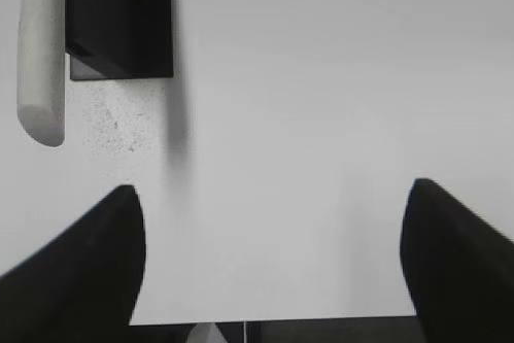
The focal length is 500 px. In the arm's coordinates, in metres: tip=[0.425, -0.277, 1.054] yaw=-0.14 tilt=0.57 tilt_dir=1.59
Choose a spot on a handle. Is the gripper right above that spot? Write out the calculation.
Handle: at (40, 59)
Where the gripper would land: (305, 197)
Error right in the picture ≈ -0.124 m
Error up in the picture ≈ 0.070 m
Picture right, in the arm's axes = (cos(yaw), sin(yaw)) = (cos(-0.14), sin(-0.14)) = (0.990, -0.140)
Picture up, in the arm's axes = (-sin(yaw), cos(yaw)) = (0.140, 0.990)
Move = error right * picture right + error up * picture up = -0.124 * (0.990, -0.140) + 0.070 * (0.140, 0.990) = (-0.113, 0.087) m
New position = tip + move = (0.425, -0.277) + (-0.113, 0.087) = (0.312, -0.190) m
Length of the move = sqrt((-0.113)^2 + 0.087^2) = 0.143 m
Lined up (within 0.02 m)? 0.143 >= 0.02, so no
